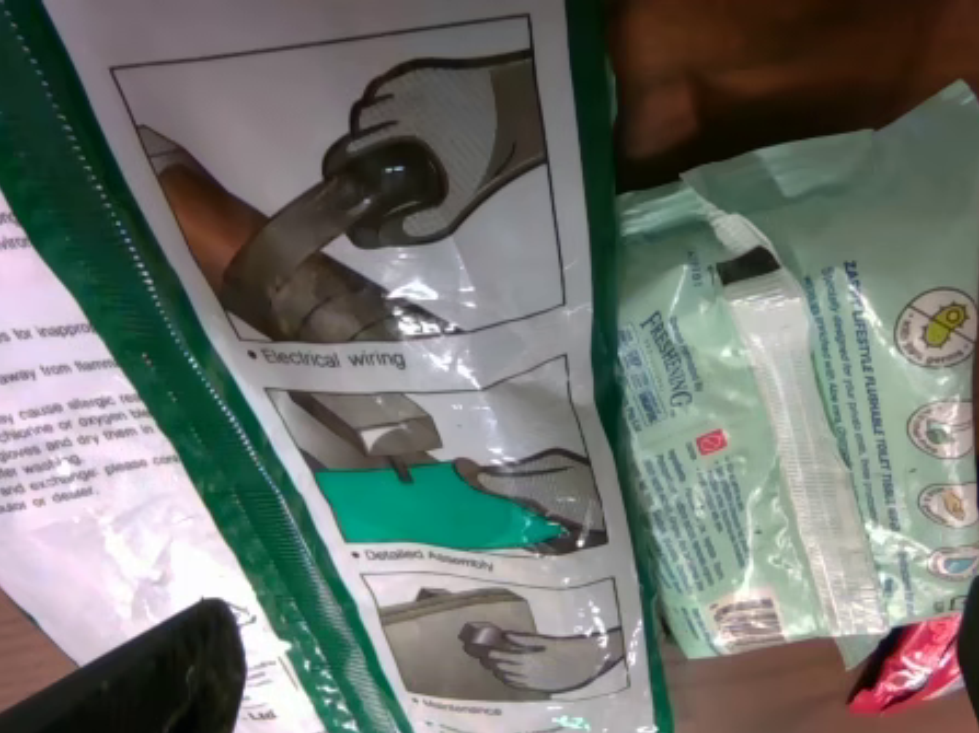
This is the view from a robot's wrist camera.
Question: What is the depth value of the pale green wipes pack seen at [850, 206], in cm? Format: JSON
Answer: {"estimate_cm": 10.8}

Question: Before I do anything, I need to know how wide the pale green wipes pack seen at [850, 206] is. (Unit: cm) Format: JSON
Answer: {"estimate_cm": 5.6}

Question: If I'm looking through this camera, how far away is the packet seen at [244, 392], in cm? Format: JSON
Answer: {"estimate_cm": 11.5}

